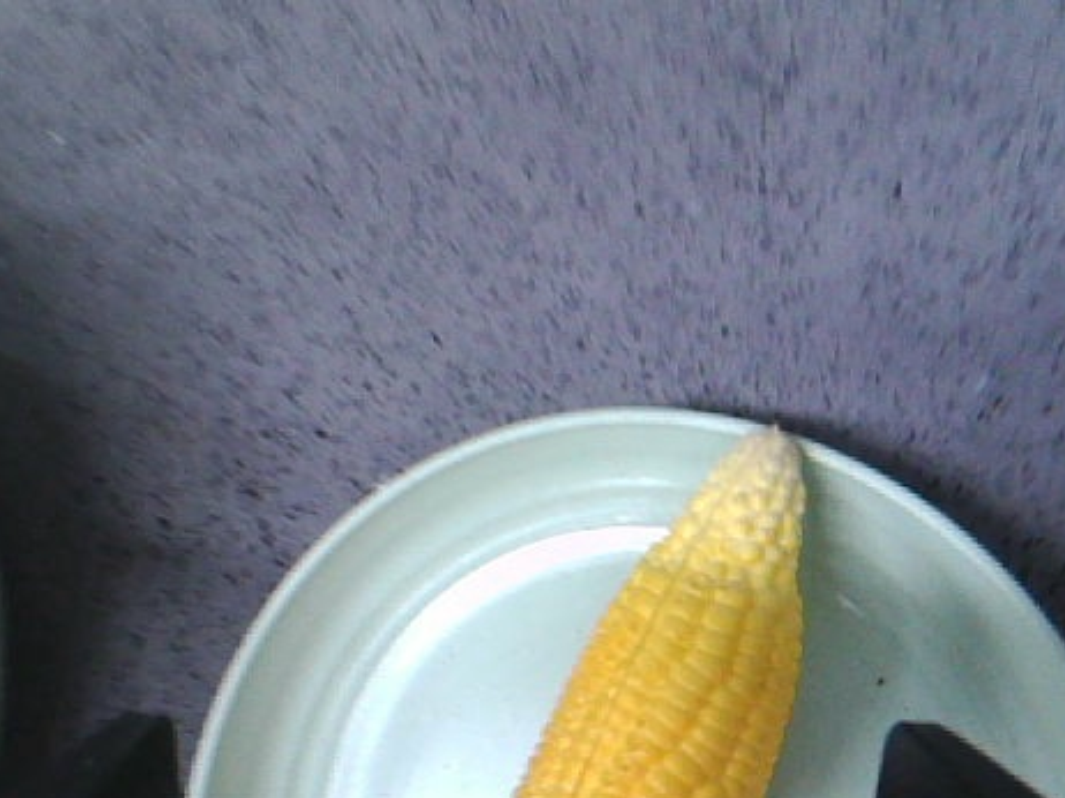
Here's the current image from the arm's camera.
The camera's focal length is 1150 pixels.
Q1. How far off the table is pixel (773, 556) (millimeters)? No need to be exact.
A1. 43mm

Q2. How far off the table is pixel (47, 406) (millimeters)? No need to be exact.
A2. 0mm

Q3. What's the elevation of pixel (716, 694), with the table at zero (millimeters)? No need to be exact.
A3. 47mm

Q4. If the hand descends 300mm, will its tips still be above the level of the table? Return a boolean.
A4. false

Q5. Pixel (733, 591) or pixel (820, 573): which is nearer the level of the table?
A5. pixel (820, 573)

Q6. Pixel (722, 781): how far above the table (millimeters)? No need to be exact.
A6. 45mm

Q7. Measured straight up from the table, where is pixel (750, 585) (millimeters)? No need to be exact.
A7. 44mm

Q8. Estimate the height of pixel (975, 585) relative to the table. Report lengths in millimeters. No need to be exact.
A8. 28mm

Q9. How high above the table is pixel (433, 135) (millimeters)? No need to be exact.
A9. 0mm

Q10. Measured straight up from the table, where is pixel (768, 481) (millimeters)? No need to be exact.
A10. 42mm

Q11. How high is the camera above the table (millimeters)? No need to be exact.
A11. 265mm

